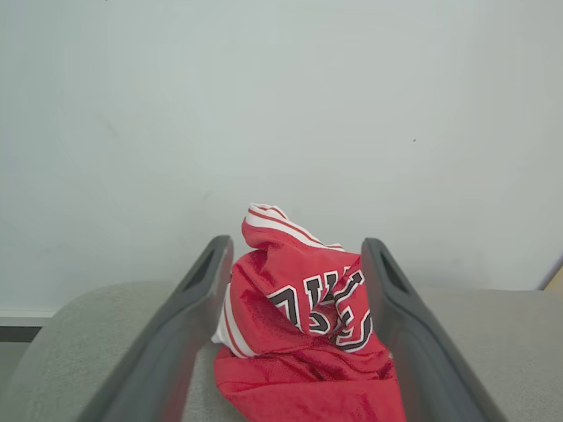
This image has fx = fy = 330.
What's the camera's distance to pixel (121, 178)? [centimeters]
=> 52.3 cm
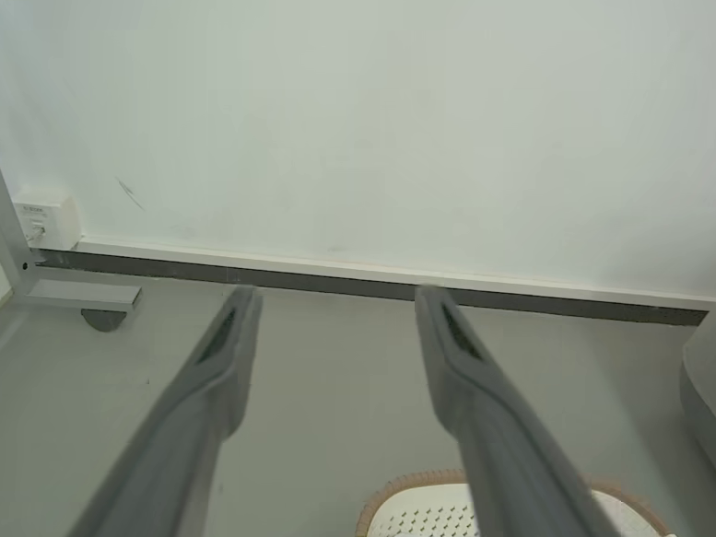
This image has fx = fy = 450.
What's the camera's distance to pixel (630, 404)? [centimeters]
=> 73.2 cm
